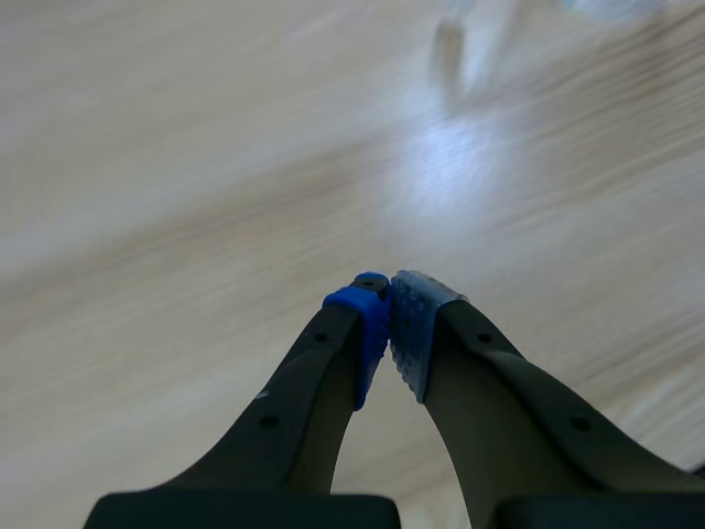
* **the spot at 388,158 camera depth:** 9 inches
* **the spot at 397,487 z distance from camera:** 7 inches
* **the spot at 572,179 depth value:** 9 inches
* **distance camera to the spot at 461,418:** 4 inches
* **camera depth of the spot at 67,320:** 8 inches
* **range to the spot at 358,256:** 8 inches
